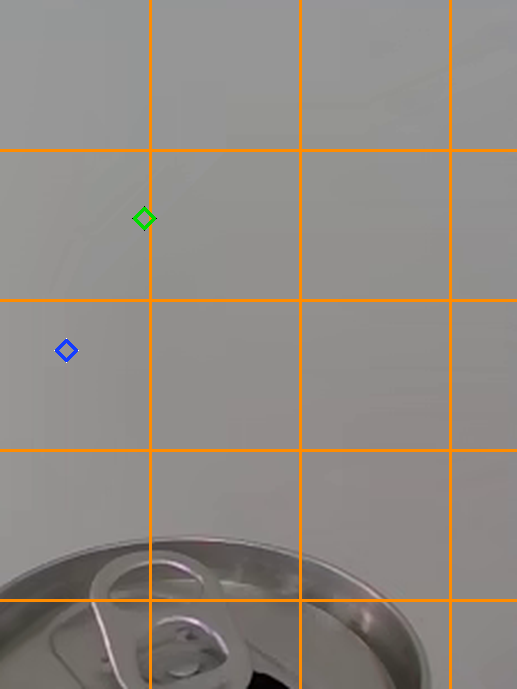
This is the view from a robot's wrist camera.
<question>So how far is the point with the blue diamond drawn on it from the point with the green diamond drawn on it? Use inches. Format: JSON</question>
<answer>{"result_in": 1.7}</answer>
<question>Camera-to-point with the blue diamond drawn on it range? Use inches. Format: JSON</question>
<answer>{"result_in": 8.9}</answer>
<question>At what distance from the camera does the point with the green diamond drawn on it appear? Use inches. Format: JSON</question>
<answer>{"result_in": 8.2}</answer>
